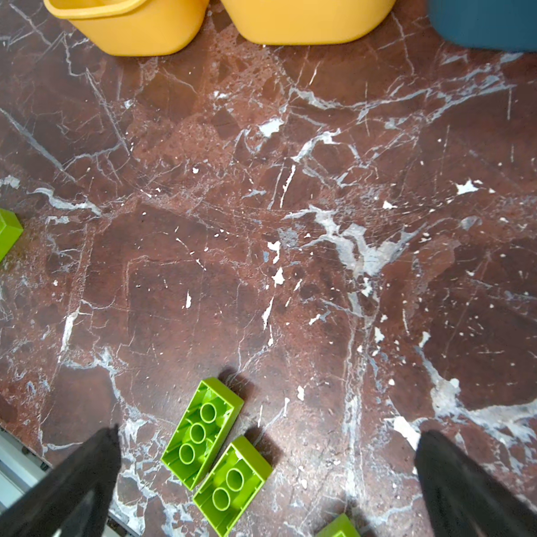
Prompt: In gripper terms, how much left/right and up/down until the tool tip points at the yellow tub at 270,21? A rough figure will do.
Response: Move 9 millimetres right and 145 millimetres up to align with the yellow tub at 270,21.

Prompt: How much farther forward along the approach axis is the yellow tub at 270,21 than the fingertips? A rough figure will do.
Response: Around 235 millimetres to go.

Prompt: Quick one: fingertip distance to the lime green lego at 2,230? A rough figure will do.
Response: Approximately 389 millimetres.

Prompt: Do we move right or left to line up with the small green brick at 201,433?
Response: Left, I think.

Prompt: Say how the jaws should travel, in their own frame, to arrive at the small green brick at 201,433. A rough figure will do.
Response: In the end effector's own frame, reaching the small green brick at 201,433 takes a move of 44 millimetres left, 115 millimetres down and 89 millimetres forward.

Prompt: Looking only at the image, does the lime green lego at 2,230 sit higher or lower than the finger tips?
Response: The lime green lego at 2,230 is higher in the image.

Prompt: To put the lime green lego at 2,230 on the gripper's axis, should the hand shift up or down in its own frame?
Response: In the gripper frame, pointing straight at the lime green lego at 2,230 requires the gripper to move down.

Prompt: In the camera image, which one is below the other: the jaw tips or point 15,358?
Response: The jaw tips appear below point 15,358 in the camera image.

